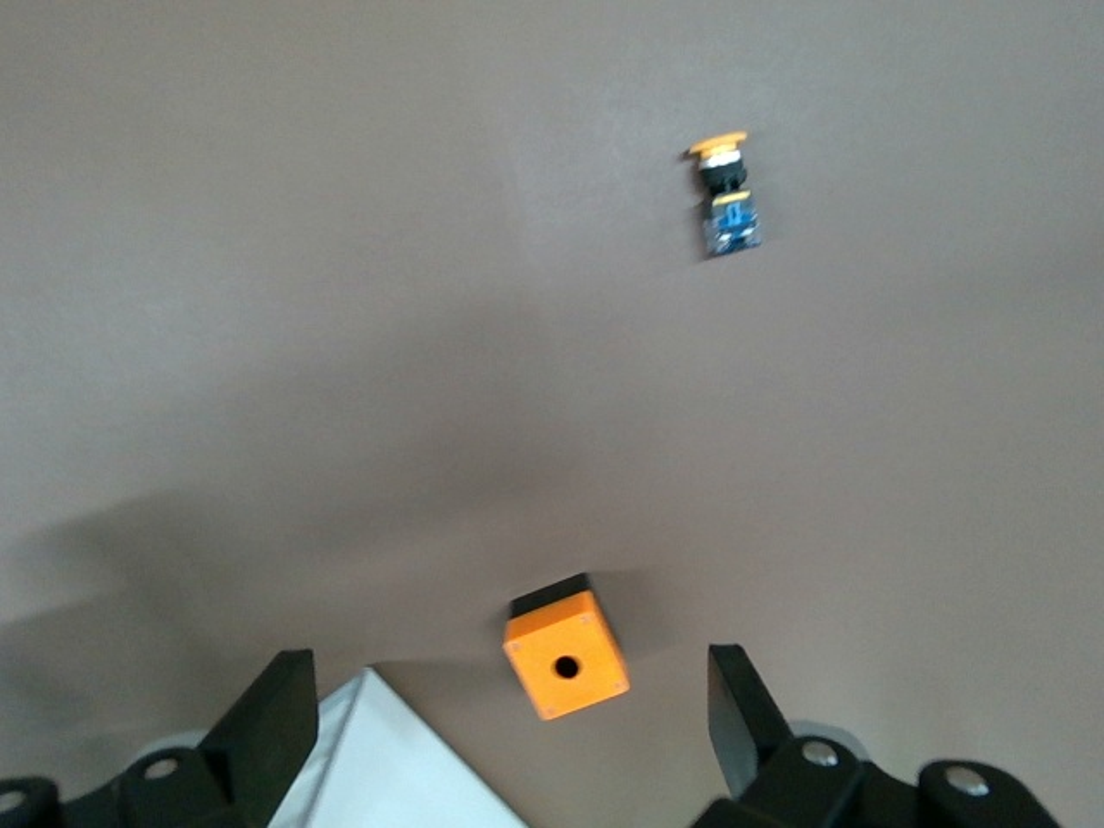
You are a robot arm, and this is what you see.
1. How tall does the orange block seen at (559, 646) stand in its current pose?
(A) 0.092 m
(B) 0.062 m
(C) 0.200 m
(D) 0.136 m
(B) 0.062 m
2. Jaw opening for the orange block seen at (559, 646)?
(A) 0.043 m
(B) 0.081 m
(B) 0.081 m
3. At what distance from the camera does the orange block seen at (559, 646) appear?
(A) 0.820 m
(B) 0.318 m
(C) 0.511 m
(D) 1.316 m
(C) 0.511 m
